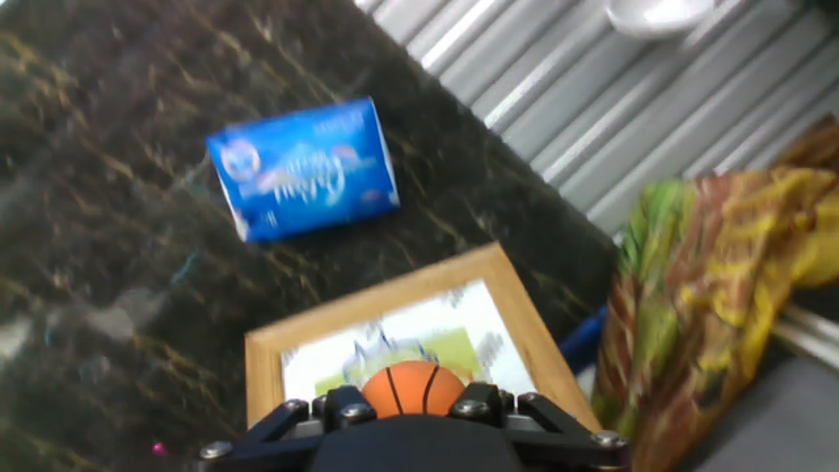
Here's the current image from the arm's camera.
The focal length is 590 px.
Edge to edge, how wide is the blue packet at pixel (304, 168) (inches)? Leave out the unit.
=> 3.8
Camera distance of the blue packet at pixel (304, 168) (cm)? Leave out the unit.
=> 48.4
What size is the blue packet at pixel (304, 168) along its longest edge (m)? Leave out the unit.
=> 0.136
